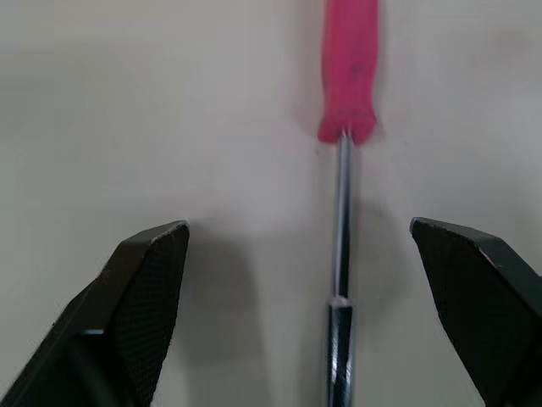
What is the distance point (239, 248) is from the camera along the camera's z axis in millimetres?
104

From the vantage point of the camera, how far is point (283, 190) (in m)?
0.107

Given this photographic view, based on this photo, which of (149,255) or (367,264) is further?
(367,264)

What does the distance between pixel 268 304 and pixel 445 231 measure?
0.054 metres

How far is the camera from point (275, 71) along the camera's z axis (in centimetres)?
11.4

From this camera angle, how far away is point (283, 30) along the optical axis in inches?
4.77

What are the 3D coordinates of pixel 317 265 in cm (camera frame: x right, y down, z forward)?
(1.4, 1.9, 10.4)

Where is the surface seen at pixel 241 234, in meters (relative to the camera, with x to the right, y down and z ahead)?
(-0.010, 0.009, 0.105)

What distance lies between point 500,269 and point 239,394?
76mm

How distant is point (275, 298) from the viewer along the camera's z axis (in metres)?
0.102

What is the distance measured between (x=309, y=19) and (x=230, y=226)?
8.3cm

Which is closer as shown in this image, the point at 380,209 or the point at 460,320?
the point at 460,320

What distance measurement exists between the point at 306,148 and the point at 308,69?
2.9 centimetres

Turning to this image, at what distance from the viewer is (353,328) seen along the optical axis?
99mm

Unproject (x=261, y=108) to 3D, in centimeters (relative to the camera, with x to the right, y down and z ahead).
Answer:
(-0.4, -3.2, 11.0)

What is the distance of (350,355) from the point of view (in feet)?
0.317

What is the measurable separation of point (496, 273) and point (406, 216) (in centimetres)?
4.6

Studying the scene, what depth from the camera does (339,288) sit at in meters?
0.102

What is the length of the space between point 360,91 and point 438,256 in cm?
5.5

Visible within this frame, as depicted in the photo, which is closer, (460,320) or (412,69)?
(460,320)

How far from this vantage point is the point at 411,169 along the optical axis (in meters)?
0.111
